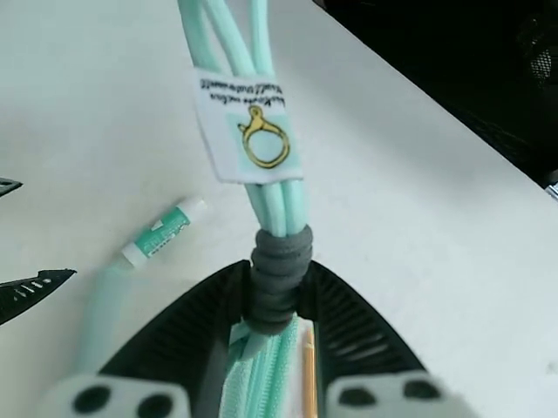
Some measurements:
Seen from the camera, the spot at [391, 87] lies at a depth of 45.2 centimeters.
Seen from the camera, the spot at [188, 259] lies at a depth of 35.3 centimeters.
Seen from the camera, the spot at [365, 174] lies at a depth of 41.4 centimeters.
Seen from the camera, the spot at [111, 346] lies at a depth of 32.1 centimeters.
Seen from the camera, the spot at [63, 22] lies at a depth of 39.5 centimeters.
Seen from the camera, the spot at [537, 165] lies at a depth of 50.3 centimeters.
